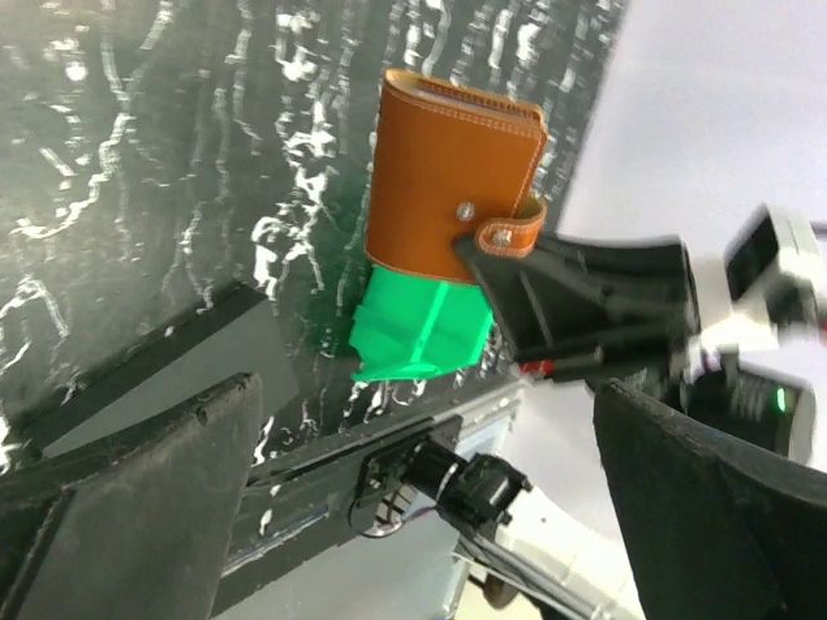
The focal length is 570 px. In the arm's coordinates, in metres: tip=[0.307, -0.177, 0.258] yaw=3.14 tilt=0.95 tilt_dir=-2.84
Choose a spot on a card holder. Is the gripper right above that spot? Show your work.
Card holder: at (461, 137)
Going straight down, the gripper lands at: (23, 174)
Offset right in the picture: about 0.119 m
Offset up in the picture: about 0.020 m
Picture right, in the arm's axes = (cos(yaw), sin(yaw)) = (cos(3.14), sin(3.14)) = (-1.000, 0.002)
Picture up, in the arm's axes = (-sin(yaw), cos(yaw)) = (-0.002, -1.000)
Move = offset right * picture right + offset up * picture up = 0.119 * (-1.000, 0.002) + 0.020 * (-0.002, -1.000) = (-0.119, -0.020) m
Goal = tip + move = (0.307, -0.177) + (-0.119, -0.020) = (0.188, -0.197) m
Length of the move = sqrt((-0.119)^2 + (-0.020)^2) = 0.121 m
Lined up (within 0.02 m)? 0.121 >= 0.02, so no
